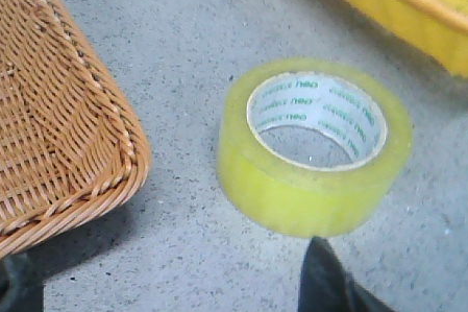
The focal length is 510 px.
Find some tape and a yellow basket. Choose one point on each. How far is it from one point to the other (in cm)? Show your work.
Tape: pixel (301, 199), depth ≈ 28.1 cm
Yellow basket: pixel (457, 14), depth ≈ 31.5 cm
Difference across the image ≈ 15.2 cm
Depth difference = 31.5 - 28.1 = 3.4 cm
Straight-line distance = √(difference across the image² + depth difference²) = √(15.2² + 3.4²) = 15.6 cm
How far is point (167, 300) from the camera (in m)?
0.28
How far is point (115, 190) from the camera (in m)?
0.24
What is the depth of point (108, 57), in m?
0.40
